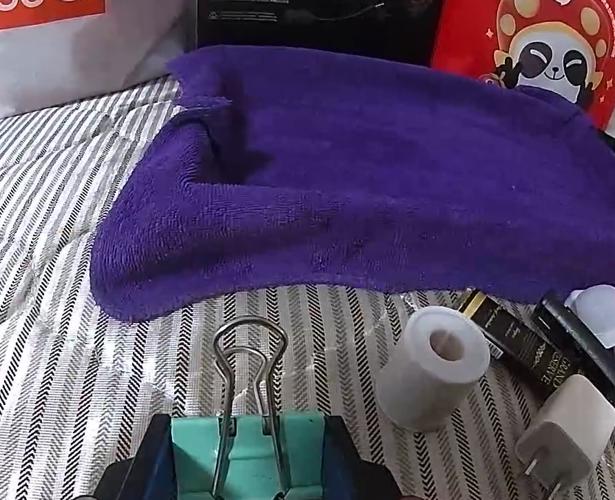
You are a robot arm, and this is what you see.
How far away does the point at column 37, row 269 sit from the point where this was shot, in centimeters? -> roughly 15.7 centimeters
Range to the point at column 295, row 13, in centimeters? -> roughly 31.7 centimeters
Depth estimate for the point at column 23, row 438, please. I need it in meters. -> roughly 0.100 meters
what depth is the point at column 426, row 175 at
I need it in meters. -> roughly 0.241 meters
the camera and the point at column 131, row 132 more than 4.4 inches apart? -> yes
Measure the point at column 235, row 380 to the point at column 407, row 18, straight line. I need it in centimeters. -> roughly 33.7 centimeters
